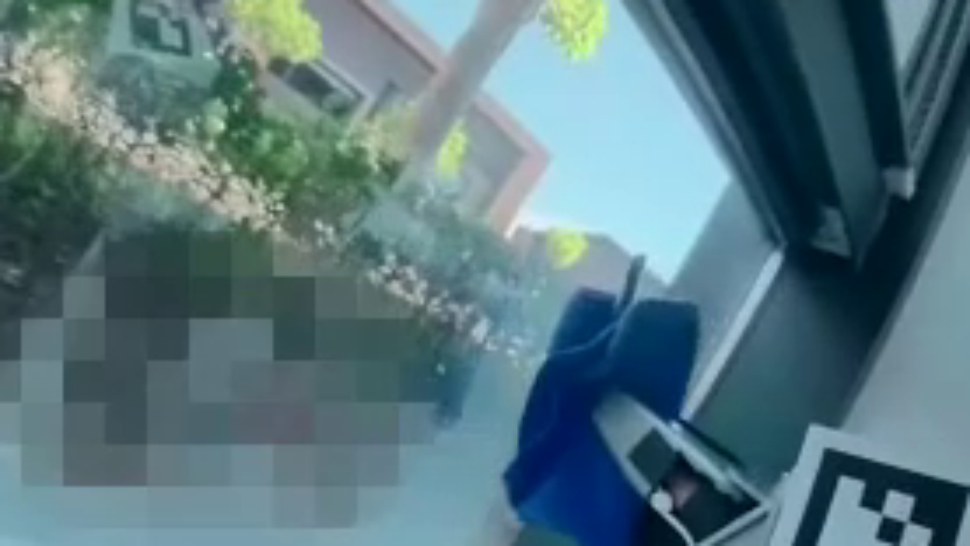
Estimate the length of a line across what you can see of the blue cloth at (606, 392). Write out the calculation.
Actual span ≈ 12.9 cm
Opposite edges: (555, 529), (642, 300)
Apparent span = √((642 - 555)² + (529 - 300)²) = 245 px
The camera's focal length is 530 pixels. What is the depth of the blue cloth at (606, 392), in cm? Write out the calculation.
Depth = focal length · actual span / apparent span = 530 · 12.9 / 245 = 27.9 cm
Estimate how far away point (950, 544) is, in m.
0.132
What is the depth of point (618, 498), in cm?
25.7
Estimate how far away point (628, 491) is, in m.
0.255
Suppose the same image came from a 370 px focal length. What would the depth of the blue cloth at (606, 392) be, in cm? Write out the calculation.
Depth = focal length · actual span / apparent span = 370 · 12.9 / 245 = 19.5 cm
